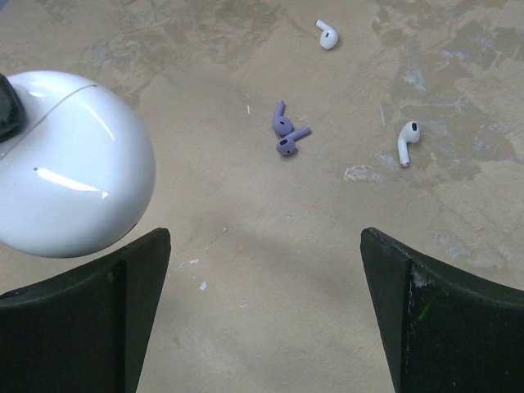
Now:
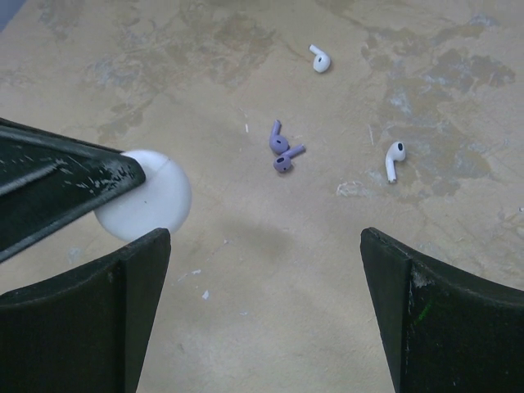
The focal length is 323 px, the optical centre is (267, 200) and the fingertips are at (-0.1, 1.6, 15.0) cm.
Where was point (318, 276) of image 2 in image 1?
[324, 267]
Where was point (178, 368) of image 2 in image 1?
[173, 363]
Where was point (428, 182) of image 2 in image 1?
[445, 165]
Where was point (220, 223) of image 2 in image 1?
[219, 210]
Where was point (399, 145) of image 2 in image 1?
[413, 125]
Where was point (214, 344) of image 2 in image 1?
[211, 338]
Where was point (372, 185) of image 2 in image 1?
[383, 169]
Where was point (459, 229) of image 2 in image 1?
[479, 217]
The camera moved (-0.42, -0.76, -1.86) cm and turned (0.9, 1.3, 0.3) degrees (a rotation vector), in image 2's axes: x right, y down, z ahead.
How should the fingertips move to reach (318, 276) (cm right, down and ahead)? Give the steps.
Match in image 1: (324, 267)
Lens distortion: small
Without the rotation = (324, 267) rotated by (-0.9, -1.3, -0.3) degrees = (317, 272)
Disparity in y = 272 - 276 = -4 px, too small to triangulate
Depth by eye ≈ 25.5 cm
Right of the camera = (x - centre x) * depth / focal length = (318 - 267) * 25.5 / 323 = 4.0 cm
Down from the camera = (y - centre y) * depth / focal length = (276 - 200) * 25.5 / 323 = 6.0 cm
Offset = (right, down, depth) - fingertips = (4.0, 6.0, 25.5) - (-0.1, 1.6, 15.0) = (4.1, 4.4, 10.5) cm
If I closed now, would that point be between the fingertips? no
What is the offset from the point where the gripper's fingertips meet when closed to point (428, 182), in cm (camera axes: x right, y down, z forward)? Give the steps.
Match in image 1: (445, 165)
Lens distortion: small
Without the rotation = (445, 165) rotated by (-0.9, -1.3, -0.3) degrees = (435, 170)
Disparity in y = 170 - 182 = -12 px
Pixels from centre = 170 - 200 = -30 px
Depth = (focal length * move down - pixels from centre * move ahead) / disparity = (323 * (-0.76) - (-30) * (-1.86)) / (-12) = (-245.48 - 55.8) / (-12) = -301.28 / (-12) = 25.1 cm
Right of the camera ≈ 12.7 cm
Down from the camera ≈ -1.5 cm
Offset = (right, down, depth) - fingertips = (12.7, -1.5, 25.1) - (-0.1, 1.6, 15.0) = (12.8, -3.1, 10.1) cm
If I closed now, would that point be between the fingertips? no
